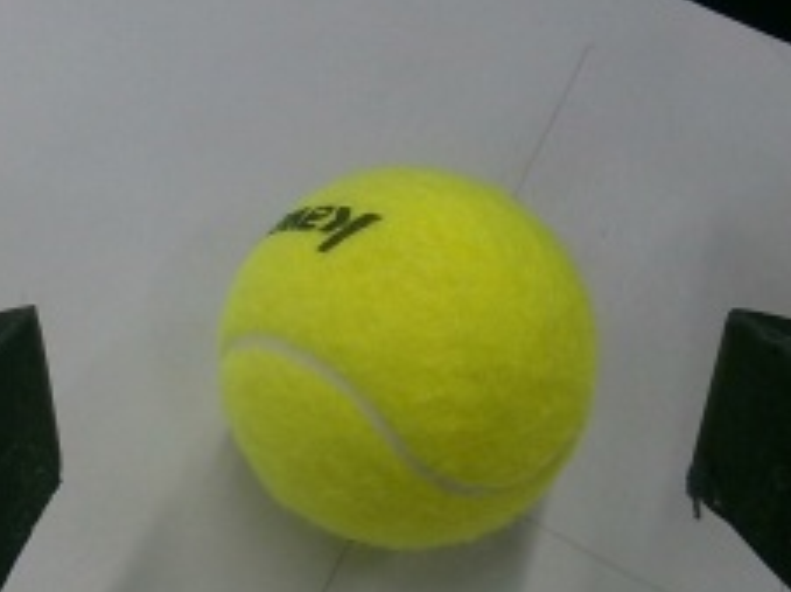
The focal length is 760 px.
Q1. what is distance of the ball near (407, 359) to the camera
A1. 4.2 in.

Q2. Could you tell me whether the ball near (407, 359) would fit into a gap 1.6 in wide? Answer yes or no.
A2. No.

